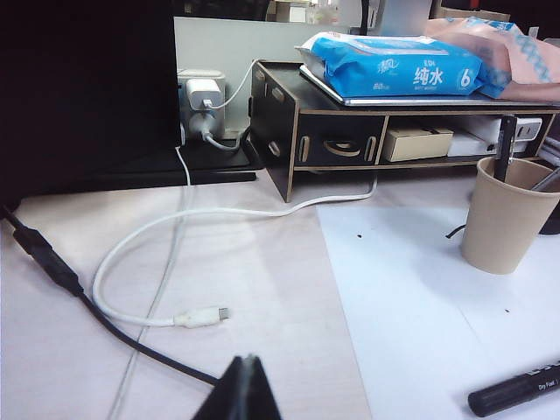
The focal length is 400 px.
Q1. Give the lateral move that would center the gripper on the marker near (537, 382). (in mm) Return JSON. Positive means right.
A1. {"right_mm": 172}

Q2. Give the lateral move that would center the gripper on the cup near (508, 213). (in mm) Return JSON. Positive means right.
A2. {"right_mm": 196}

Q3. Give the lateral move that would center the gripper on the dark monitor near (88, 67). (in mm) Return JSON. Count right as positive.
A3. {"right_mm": -162}

